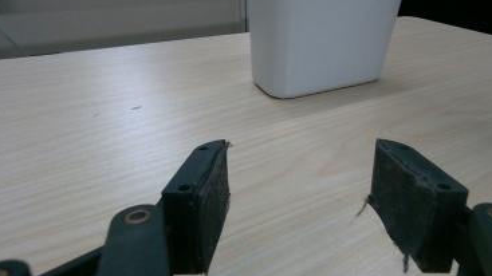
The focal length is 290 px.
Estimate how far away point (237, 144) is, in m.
0.217
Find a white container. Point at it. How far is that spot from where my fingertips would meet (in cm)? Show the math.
Where the fingertips would meet: at (303, 158), depth ≈ 11.4 cm
White container: at (323, 19), depth ≈ 24.5 cm
Ahead = object depth - fingertip depth = 24.5 - 11.4 = 13.1 cm
Right of the fingertips ≈ 2.8 cm
Down from the fingertips ≈ -10.9 cm
Total distance = √(ahead² + right² + down²) = √(13.1² + 2.8² + (-10.9)²) = 17.3 cm
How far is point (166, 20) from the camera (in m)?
1.444
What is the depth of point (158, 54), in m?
0.371
